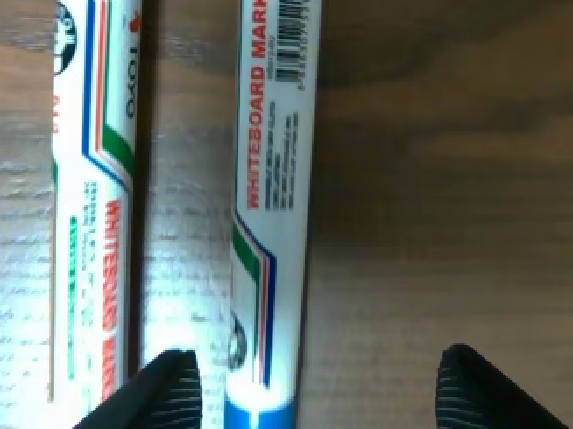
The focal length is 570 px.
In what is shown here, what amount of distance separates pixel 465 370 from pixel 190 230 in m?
0.065

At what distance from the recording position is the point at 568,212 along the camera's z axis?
12.6 centimetres

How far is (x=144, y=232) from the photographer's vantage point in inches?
4.88

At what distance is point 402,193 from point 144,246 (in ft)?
0.187

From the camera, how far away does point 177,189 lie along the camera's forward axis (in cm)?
12.2

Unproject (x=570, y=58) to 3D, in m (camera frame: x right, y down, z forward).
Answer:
(0.061, -0.034, 0.118)

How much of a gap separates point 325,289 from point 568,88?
0.228 ft

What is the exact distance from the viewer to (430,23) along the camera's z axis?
11.5 cm

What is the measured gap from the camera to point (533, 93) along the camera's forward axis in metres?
0.119

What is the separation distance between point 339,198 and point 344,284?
2.0 cm

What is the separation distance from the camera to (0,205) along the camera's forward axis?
0.122 meters

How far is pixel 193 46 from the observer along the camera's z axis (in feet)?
0.377

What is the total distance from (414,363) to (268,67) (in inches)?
3.04

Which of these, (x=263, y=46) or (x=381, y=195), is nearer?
(x=263, y=46)

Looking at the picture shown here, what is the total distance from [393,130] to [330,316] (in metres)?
0.044

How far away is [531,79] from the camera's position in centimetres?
11.8

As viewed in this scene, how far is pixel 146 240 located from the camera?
0.409 feet

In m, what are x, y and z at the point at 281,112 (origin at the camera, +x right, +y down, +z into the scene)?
(-0.001, -0.019, 0.104)

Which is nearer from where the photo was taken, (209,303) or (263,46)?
(263,46)

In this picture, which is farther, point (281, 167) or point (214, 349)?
point (214, 349)

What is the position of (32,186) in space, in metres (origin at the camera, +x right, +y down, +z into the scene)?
(-0.053, -0.006, 0.121)
